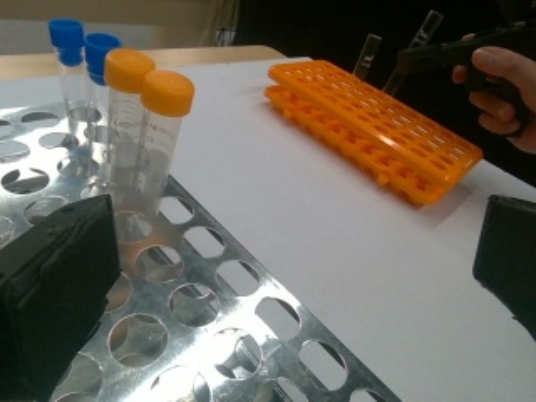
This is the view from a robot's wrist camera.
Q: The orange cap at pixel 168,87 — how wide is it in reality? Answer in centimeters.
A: 2.0 centimeters.
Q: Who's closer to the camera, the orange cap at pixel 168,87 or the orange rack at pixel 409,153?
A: The orange cap.
